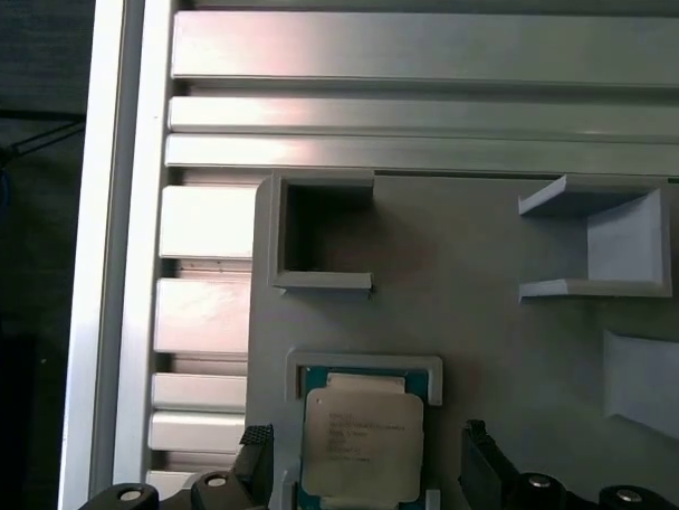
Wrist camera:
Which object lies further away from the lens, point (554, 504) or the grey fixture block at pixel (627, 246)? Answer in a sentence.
Between point (554, 504) and the grey fixture block at pixel (627, 246), the one lying at greater depth is the grey fixture block at pixel (627, 246).
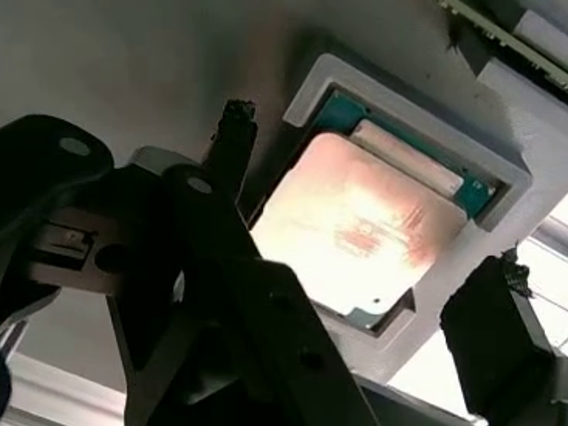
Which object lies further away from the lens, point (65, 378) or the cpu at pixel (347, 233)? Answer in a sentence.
Between point (65, 378) and the cpu at pixel (347, 233), the one lying at greater depth is point (65, 378).
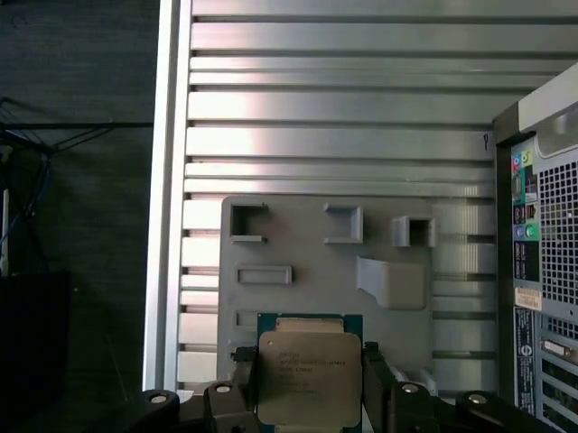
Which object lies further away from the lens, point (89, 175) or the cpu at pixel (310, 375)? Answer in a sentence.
Between point (89, 175) and the cpu at pixel (310, 375), the one lying at greater depth is point (89, 175).
